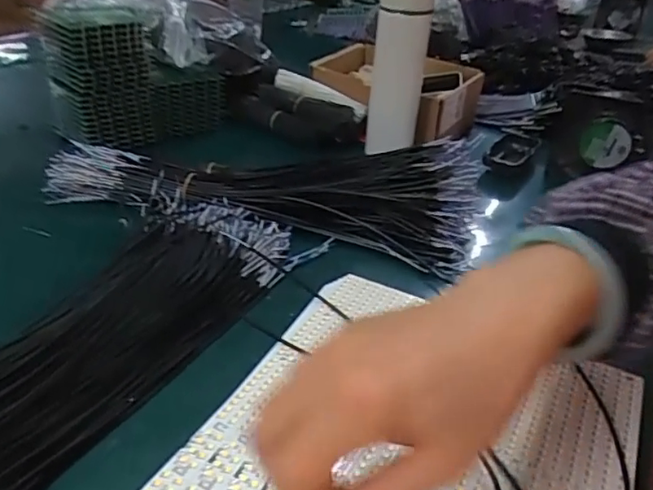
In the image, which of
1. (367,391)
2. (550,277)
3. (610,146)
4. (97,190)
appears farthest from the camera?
(610,146)

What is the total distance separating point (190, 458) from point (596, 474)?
0.773ft

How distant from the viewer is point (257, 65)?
2.931ft

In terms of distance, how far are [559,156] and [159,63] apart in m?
0.56

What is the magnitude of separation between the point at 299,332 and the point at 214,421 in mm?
101

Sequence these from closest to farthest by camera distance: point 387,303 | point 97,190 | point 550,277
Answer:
point 550,277
point 387,303
point 97,190

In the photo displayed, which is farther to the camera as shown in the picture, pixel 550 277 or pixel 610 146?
pixel 610 146

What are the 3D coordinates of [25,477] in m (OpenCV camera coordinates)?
(-0.172, 0.133, 0.326)

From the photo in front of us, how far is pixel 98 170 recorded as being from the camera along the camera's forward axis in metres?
0.64

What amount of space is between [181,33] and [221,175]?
0.26 meters

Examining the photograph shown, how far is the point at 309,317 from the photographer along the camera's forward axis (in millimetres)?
444

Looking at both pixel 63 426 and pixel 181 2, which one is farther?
pixel 181 2

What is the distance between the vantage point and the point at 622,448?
353 mm

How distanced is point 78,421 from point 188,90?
56.3 cm

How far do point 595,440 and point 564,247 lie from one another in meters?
0.15

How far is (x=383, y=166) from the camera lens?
0.62m

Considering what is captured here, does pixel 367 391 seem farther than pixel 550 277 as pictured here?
No

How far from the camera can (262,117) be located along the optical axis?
875 millimetres

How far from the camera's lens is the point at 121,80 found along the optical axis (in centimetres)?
74.0

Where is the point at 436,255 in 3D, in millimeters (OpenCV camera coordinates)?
(110, 11, 574)

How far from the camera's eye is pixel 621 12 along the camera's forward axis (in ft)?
5.57

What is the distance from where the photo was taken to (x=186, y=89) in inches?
31.91

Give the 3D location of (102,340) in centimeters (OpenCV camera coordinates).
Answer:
(-15.8, 6.8, 40.2)
